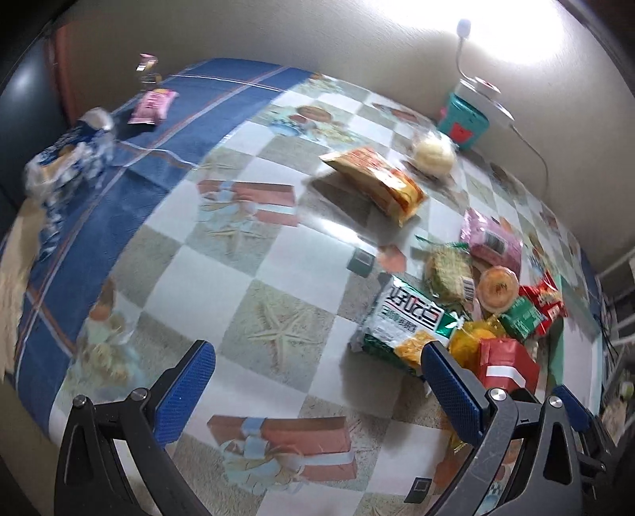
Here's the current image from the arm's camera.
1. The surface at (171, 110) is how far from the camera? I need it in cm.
approx. 25.5 centimeters
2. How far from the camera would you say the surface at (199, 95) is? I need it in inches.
approx. 11.1 inches
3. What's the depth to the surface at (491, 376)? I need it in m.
approx. 0.120 meters
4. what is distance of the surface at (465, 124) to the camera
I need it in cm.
approx. 31.3 centimeters
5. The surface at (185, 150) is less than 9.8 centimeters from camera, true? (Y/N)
N
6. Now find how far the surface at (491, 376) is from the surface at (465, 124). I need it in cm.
approx. 41.1 centimeters
